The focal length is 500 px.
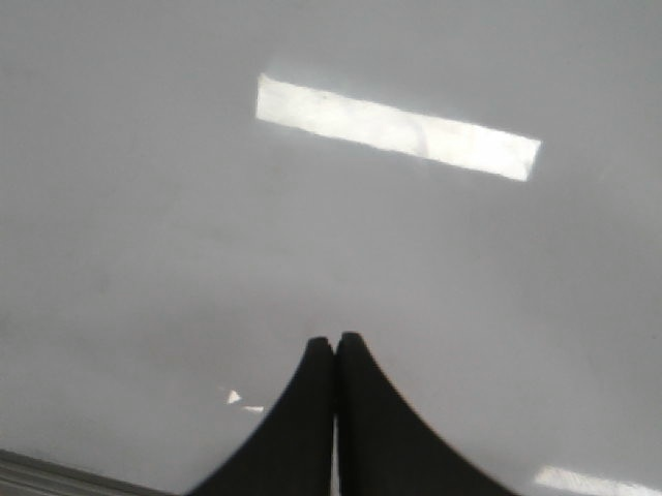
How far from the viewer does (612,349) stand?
191 millimetres

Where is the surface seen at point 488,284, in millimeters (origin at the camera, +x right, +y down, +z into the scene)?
(59, 18, 195)

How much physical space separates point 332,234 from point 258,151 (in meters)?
0.045

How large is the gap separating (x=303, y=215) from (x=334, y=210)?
0.012 metres

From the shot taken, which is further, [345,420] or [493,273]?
[493,273]

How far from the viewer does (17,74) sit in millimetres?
206

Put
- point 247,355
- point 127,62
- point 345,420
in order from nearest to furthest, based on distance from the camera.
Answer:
point 345,420
point 247,355
point 127,62

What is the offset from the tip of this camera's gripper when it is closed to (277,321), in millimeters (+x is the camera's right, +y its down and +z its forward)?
(-22, -1, 70)

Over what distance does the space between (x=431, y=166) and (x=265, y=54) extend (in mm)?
84

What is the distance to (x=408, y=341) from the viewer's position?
189 mm

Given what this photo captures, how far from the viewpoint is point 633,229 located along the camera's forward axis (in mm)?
202

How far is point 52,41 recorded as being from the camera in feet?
0.688

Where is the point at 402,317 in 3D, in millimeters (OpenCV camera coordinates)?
(25, 30, 191)

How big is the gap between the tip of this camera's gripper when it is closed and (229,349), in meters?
0.079

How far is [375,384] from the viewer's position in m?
0.091

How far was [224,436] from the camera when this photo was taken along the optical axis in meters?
0.177

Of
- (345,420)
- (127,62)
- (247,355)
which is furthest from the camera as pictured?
(127,62)

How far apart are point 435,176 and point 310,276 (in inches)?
2.55

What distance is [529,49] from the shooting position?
0.219 metres

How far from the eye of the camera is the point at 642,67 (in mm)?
219

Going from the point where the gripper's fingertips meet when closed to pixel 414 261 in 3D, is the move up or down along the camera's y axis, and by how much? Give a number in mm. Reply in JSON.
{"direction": "up", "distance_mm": 22}

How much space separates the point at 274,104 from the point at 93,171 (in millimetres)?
75

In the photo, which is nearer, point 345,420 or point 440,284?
point 345,420

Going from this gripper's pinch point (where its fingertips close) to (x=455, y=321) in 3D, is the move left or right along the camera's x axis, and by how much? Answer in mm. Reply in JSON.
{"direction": "right", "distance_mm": 45}

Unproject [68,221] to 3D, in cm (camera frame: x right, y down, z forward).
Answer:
(-10.0, -0.6, 19.2)

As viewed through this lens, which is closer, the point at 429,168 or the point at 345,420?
the point at 345,420

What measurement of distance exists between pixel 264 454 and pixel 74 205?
0.158m
